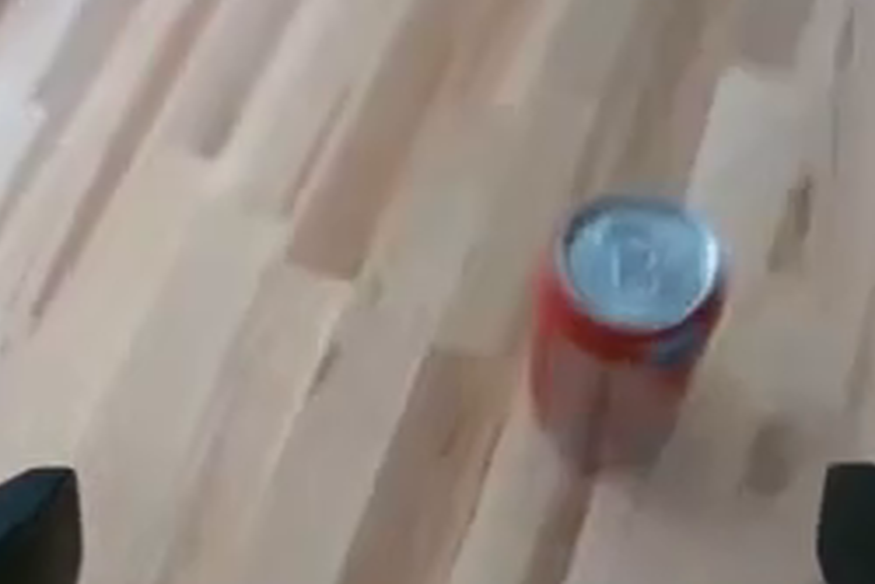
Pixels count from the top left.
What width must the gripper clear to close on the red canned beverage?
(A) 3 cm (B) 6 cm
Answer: (B)
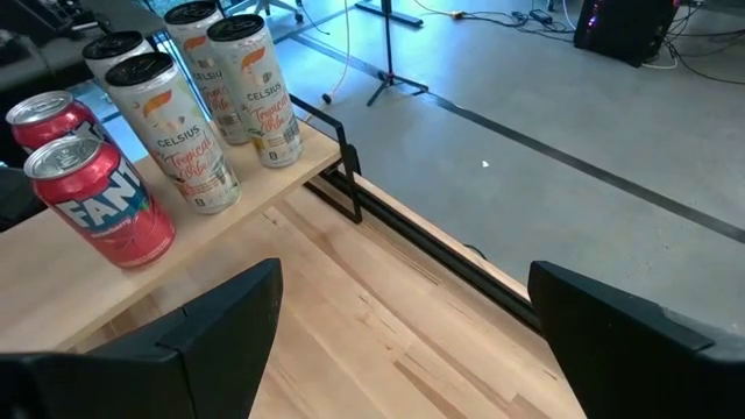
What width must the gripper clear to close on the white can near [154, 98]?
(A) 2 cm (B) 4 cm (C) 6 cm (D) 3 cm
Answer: (C)
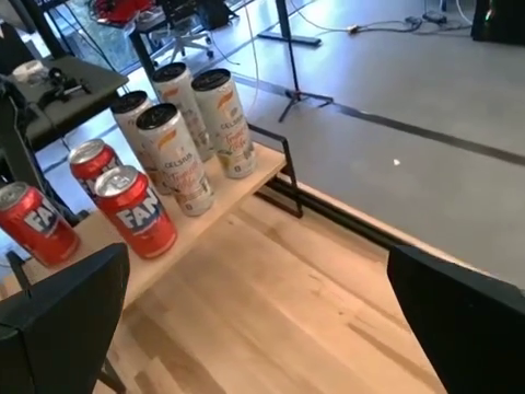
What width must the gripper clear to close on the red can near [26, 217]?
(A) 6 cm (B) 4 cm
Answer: (A)
